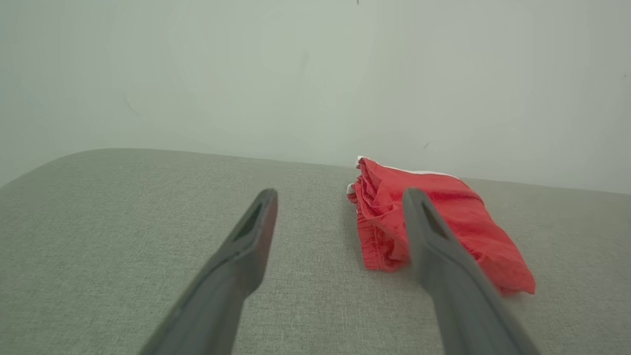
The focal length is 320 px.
1. Give an estimate of the distance between the spot at (408, 350) and the spot at (22, 276).
1: 16.6 centimetres
2: 30.5 centimetres
2
2. How much distance lies between the spot at (263, 334) and the spot at (131, 294), point to point?
1: 5.4 centimetres
2: 10.7 centimetres
2
3. Estimate the camera's range to the spot at (22, 276).
1: 24.9 centimetres
2: 11.5 centimetres
3: 117.9 centimetres
4: 54.2 centimetres
1
4. So how far away from us is the spot at (600, 287) in this picture?
1: 27.6 centimetres
2: 17.4 centimetres
3: 43.9 centimetres
1
5. Looking at this photo, what's the depth of the spot at (131, 270)?
1: 41.7 centimetres
2: 16.2 centimetres
3: 25.9 centimetres
4: 10.1 centimetres
3
6. Is it the spot at (131, 294) or the spot at (599, 64) that's farther from the camera?
1: the spot at (599, 64)
2: the spot at (131, 294)
1
7. I want to know how far the spot at (263, 334) is from the camera.
1: 10.0 centimetres
2: 21.6 centimetres
3: 4.7 centimetres
2
8. What's the as-the-crow-flies distance from the spot at (600, 287) to the spot at (131, 270)?
1: 78.6 centimetres
2: 43.3 centimetres
2
